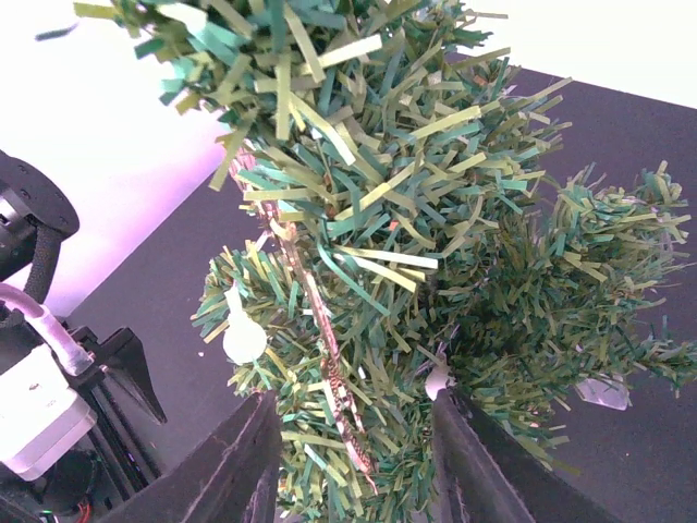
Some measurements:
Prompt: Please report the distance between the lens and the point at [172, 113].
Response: ~68.8 cm

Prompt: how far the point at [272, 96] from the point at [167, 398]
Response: ~53.3 cm

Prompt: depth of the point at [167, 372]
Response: ~54.2 cm

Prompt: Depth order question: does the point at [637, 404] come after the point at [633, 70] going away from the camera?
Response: No

